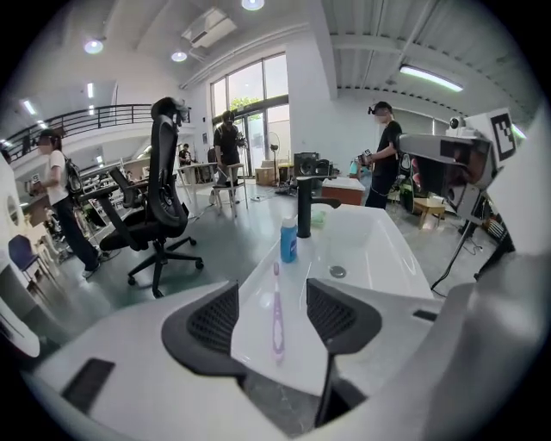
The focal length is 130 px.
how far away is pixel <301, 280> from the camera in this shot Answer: approximately 264 millimeters
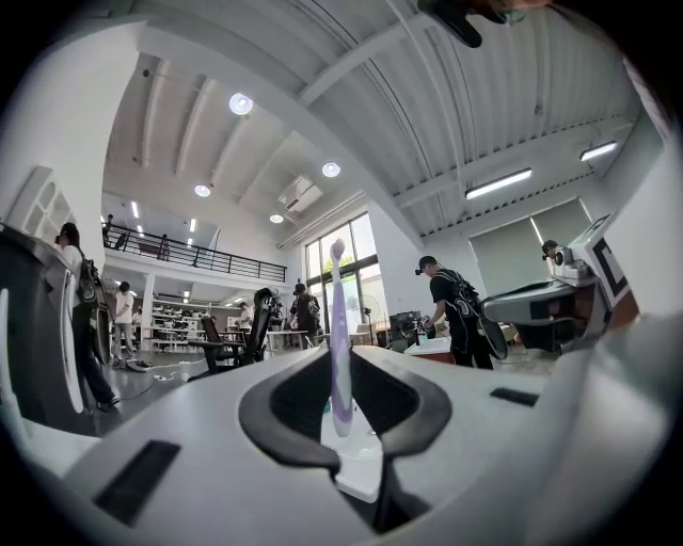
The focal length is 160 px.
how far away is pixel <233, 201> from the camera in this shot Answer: approximately 5768 millimeters
